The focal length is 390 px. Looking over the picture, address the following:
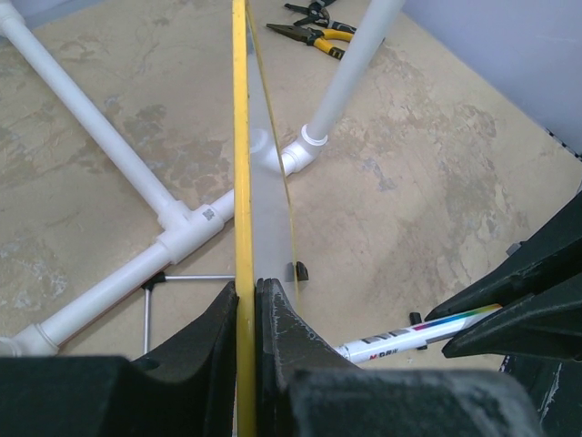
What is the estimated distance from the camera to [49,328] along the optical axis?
32.5 centimetres

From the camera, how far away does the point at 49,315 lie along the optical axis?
1.135ft

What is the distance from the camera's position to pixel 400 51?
679 mm

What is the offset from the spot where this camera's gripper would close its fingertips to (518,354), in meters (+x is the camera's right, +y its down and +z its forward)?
(0.134, 0.047, 0.062)

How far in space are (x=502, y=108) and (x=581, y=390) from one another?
17.96 inches

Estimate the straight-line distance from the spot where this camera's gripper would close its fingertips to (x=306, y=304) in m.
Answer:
0.290

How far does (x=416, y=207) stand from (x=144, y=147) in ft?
1.181

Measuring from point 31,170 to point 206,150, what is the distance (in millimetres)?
189

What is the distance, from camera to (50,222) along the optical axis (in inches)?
14.97

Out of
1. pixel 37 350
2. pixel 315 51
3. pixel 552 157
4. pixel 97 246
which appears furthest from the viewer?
pixel 552 157

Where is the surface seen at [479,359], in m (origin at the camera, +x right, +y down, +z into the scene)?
(0.223, 0.166, 0.467)

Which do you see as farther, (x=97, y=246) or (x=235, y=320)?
(x=97, y=246)

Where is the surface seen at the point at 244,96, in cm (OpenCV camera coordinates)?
(-1.9, -4.8, 15.5)

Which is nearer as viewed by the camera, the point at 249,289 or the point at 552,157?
the point at 249,289

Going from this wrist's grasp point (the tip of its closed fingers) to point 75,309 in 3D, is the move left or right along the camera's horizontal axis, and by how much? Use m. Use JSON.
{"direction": "left", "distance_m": 0.178}

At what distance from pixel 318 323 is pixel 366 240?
0.126m

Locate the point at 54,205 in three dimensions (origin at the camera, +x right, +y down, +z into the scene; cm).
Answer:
(-24.3, -1.3, 38.8)

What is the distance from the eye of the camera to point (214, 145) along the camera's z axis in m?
0.480

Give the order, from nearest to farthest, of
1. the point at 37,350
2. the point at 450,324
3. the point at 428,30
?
1. the point at 450,324
2. the point at 37,350
3. the point at 428,30

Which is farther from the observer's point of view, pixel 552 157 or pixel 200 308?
pixel 552 157

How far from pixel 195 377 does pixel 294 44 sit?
0.615 metres

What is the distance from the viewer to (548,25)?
2.170ft

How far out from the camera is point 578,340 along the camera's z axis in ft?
0.693

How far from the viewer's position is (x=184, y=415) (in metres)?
0.052

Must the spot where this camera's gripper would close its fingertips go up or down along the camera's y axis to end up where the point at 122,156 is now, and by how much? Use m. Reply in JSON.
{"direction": "up", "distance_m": 0.092}

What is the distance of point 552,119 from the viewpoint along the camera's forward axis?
74.7 cm

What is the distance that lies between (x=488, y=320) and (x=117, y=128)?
422 mm
